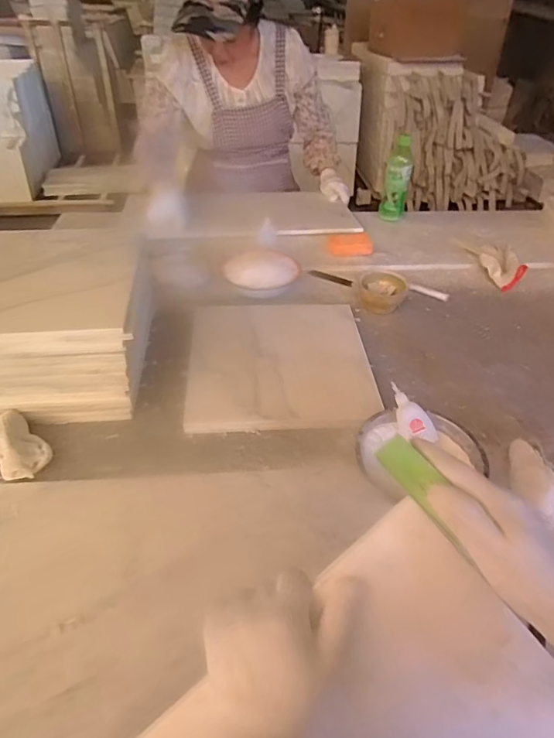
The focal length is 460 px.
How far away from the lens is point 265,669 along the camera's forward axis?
32.4 cm

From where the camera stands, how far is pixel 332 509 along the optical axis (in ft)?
1.924

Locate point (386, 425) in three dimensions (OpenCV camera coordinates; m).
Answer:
(0.150, 0.078, 0.628)

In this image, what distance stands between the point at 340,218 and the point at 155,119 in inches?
21.73

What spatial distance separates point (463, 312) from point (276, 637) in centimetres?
76.5

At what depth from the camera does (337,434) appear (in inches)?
26.90

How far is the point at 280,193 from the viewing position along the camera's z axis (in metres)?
1.349

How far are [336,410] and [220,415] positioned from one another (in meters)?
0.176

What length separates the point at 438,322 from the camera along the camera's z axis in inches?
34.81

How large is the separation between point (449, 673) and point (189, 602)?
26.5cm

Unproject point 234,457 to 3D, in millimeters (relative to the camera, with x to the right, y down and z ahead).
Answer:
(-59, 123, 640)

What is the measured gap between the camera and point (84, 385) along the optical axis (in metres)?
0.630

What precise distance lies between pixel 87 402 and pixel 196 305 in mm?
310

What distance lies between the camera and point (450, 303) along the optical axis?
93.9 centimetres

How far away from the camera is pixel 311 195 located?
4.281 ft

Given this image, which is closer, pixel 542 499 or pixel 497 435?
pixel 542 499

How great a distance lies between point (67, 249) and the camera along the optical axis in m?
0.743

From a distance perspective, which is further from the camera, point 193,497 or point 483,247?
point 483,247

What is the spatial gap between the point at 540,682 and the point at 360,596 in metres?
0.166

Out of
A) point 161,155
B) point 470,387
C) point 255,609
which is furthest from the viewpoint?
point 161,155

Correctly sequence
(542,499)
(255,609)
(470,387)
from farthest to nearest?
(470,387) → (542,499) → (255,609)

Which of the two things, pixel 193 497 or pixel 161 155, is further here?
pixel 161 155

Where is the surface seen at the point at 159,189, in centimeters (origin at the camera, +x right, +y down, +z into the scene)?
(-32.8, -50.3, 128.5)
